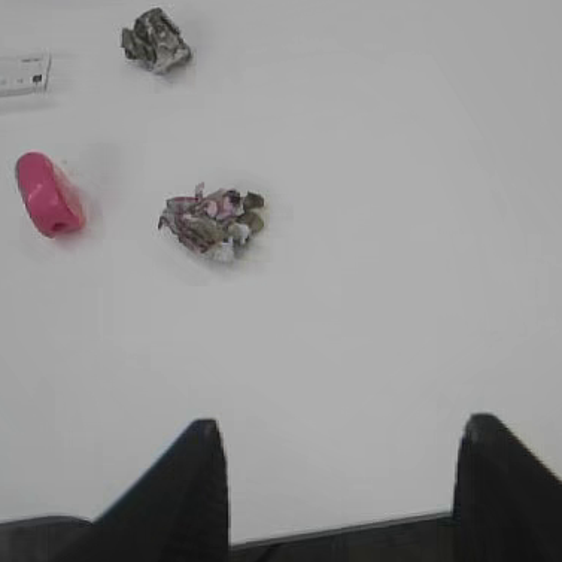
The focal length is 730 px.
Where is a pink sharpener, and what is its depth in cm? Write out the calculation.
Location: (51, 196)
Edges: (28, 152), (68, 233)
Size in the image = sqrt((68 - 28)^2 + (233 - 152)^2) = 90 px
Physical size: about 4.4 cm
Distance = focal length * physical size / size in the image = 730 * 4.4 / 90 = 35.7 cm
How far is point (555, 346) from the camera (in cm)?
33.7
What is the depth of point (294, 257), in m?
0.37
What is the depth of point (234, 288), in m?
0.37
